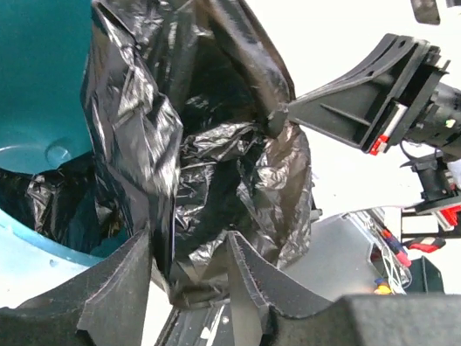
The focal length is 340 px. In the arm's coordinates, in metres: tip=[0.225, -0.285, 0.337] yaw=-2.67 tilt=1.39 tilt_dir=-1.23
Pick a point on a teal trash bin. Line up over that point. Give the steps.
Teal trash bin: at (6, 44)
Where the gripper would land: (26, 318)
Offset right in the picture ≈ -0.097 m
Offset up in the picture ≈ 0.198 m
Picture right, in the arm's axes = (cos(yaw), sin(yaw)) = (cos(-2.67), sin(-2.67)) = (-0.891, -0.454)
Picture up, in the arm's axes = (-sin(yaw), cos(yaw)) = (0.454, -0.891)
Move = offset right × picture right + offset up × picture up = -0.097 × (-0.891, -0.454) + 0.198 × (0.454, -0.891) = (0.176, -0.132) m
Target = tip + move = (0.225, -0.285) + (0.176, -0.132) = (0.401, -0.417) m
Distance to move = √(0.176² + (-0.132)²) = 0.220 m
Lined up already (within 0.02 m)? 0.220 ≥ 0.02, so no
